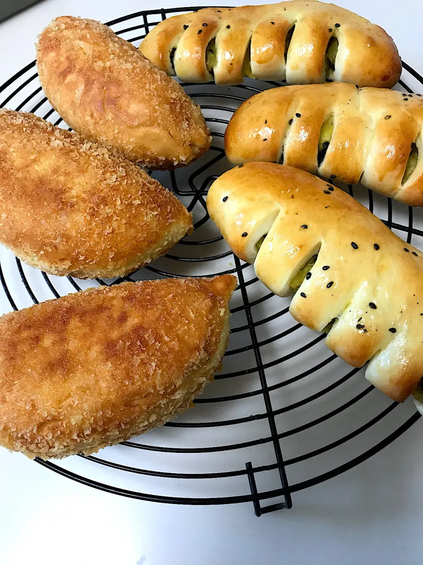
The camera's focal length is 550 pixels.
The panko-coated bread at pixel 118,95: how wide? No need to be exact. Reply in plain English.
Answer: roughly 6 cm
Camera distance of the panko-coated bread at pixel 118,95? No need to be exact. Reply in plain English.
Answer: Depth: 32 cm.
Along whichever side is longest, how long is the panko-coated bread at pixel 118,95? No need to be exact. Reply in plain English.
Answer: Best guess, 12 cm.
